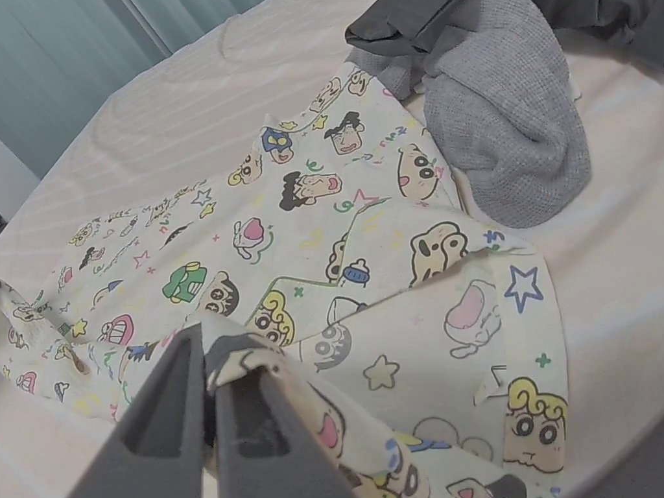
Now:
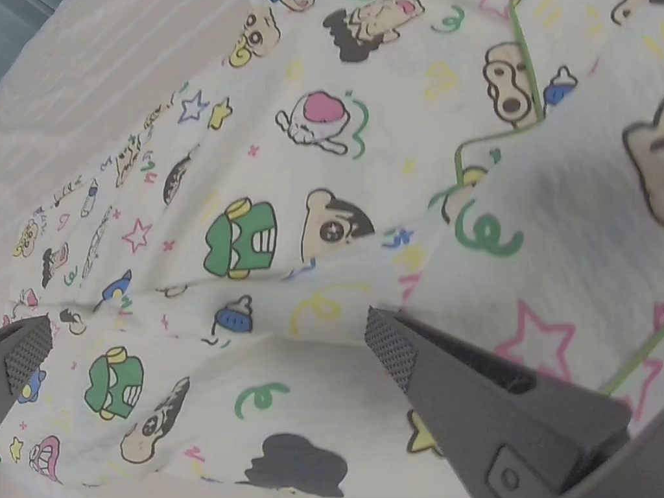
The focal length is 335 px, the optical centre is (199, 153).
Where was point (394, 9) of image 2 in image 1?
[324, 183]
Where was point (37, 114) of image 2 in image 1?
[123, 146]
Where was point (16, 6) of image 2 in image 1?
[139, 38]
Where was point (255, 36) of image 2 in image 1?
[247, 170]
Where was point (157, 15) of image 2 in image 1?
[222, 113]
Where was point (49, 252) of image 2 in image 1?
[92, 249]
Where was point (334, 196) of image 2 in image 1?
[228, 278]
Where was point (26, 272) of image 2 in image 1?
[72, 256]
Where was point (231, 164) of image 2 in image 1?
[201, 240]
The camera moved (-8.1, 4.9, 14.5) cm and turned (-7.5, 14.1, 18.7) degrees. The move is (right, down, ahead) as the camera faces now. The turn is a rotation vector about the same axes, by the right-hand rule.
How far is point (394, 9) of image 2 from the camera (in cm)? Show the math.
Same point in image 1: (324, 183)
Lens distortion: too large to triangulate
Depth ~ 17.6 cm
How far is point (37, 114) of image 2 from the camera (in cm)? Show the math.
Same point in image 1: (123, 146)
Lens distortion: too large to triangulate
Depth ~ 61.0 cm
